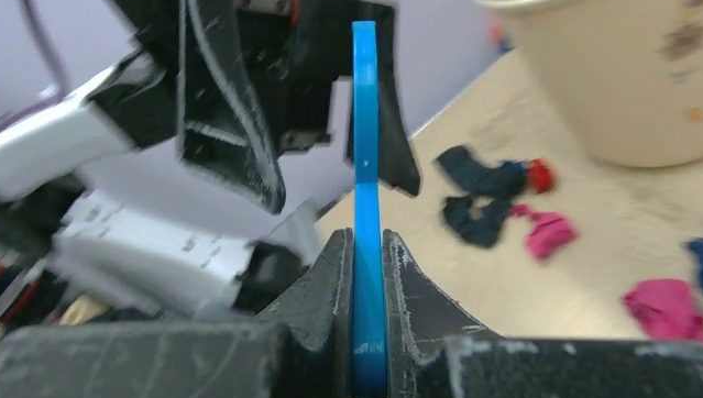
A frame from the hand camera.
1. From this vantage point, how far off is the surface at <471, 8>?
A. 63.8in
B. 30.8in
B
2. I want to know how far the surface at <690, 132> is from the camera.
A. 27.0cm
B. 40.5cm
B
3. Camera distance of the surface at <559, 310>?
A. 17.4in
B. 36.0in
A
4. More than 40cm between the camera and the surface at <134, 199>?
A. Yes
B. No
A
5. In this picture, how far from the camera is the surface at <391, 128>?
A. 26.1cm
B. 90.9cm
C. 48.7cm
A
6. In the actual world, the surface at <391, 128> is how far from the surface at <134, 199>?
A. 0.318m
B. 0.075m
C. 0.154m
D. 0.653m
D
